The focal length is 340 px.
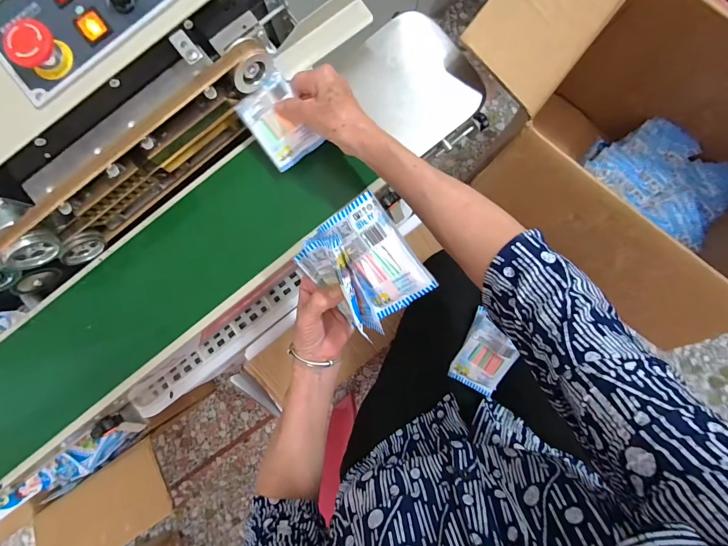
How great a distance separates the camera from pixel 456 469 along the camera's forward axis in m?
0.306

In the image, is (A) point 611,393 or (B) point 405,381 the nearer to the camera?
(A) point 611,393

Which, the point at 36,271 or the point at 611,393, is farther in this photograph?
the point at 36,271

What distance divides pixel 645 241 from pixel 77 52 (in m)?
0.633

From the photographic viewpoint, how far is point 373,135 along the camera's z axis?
0.319 metres

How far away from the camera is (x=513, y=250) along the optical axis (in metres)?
0.281

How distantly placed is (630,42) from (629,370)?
0.543 metres

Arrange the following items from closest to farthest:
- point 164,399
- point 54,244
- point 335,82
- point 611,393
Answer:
point 611,393 → point 335,82 → point 54,244 → point 164,399

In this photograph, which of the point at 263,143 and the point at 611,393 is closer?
the point at 611,393

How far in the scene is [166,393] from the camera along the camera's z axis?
56.2 centimetres

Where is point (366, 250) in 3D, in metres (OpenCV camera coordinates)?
(0.002, -0.020, 0.300)

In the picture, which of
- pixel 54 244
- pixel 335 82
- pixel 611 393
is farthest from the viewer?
pixel 54 244

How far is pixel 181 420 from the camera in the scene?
851mm

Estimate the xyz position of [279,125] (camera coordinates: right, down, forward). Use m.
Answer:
(-0.097, -0.168, 0.390)

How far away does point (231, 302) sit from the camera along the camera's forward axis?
0.430 meters

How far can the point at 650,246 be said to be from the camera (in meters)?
0.414

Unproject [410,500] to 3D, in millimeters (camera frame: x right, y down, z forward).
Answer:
(40, 193, 290)

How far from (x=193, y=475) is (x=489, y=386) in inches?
30.69

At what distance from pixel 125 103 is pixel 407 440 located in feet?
1.579

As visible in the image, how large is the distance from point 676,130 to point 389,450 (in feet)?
2.257

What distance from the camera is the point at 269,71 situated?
15.01 inches

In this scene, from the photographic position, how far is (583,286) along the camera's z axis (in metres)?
0.266

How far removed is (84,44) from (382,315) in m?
0.371
